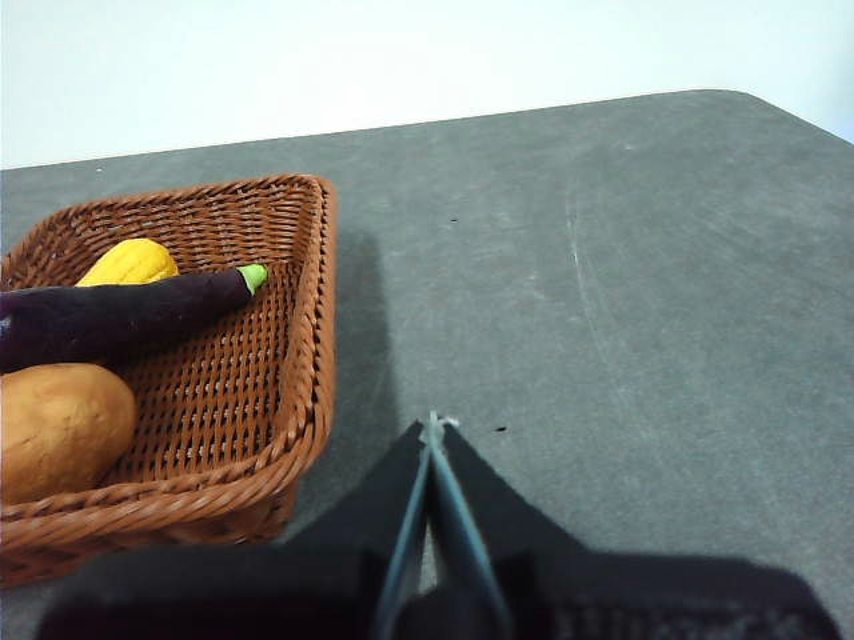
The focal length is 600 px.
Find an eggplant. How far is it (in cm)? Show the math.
Pixel: (122, 316)
Opposite edges: (121, 284), (129, 361)
Size in pixels = √((129 - 121)² + (361 - 284)²) = 77 px
Real size ≈ 3.9 cm
Depth = focal length × real size / size in pixels = 600 × 3.9 / 77 = 30.4 cm
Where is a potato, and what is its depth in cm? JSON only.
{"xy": [54, 427], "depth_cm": 23.0}
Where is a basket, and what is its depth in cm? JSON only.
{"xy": [300, 335], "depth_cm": 26.6}
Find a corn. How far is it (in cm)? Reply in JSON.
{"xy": [127, 262], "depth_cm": 34.9}
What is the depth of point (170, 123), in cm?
67.3
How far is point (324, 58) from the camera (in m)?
0.650
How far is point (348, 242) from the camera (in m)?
0.468
